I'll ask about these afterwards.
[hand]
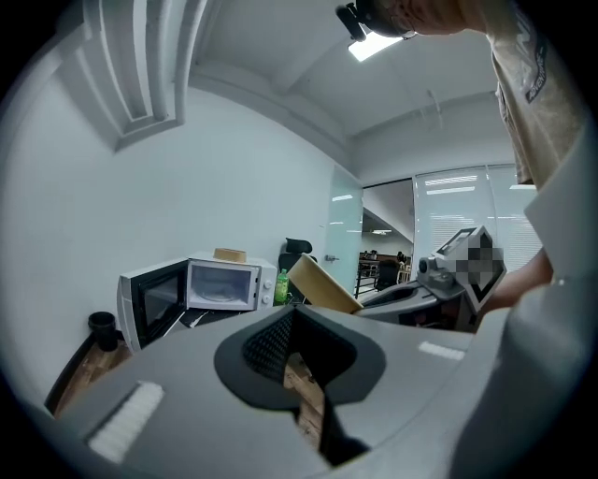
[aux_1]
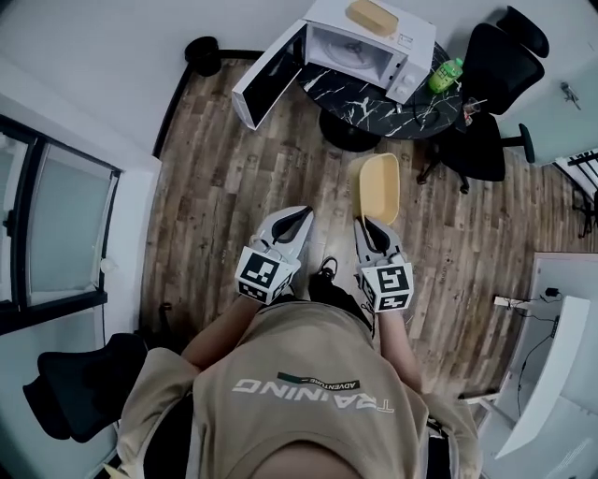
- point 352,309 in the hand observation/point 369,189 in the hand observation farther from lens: point 369,189 in the hand observation
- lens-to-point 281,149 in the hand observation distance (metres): 1.48
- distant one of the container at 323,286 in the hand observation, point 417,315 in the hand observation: container at 323,286 in the hand observation
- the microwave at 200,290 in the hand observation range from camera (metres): 0.65
